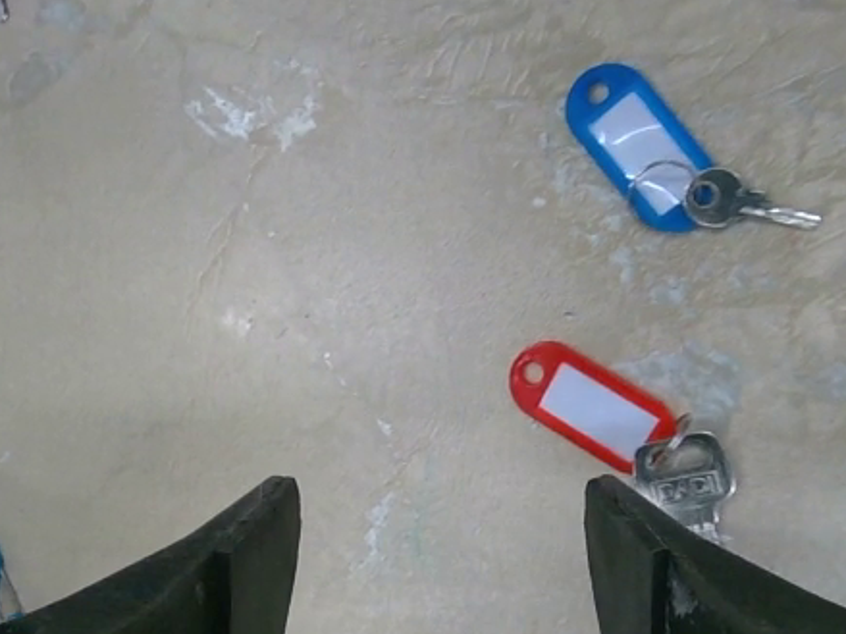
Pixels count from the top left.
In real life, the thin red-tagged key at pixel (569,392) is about 4.2 cm long.
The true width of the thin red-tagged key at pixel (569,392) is 2.2 cm.
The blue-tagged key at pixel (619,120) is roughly 2.2 cm across.
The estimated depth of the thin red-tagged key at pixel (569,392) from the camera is 20.9 cm.
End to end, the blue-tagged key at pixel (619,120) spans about 4.2 cm.
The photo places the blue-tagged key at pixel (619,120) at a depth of 19.2 cm.
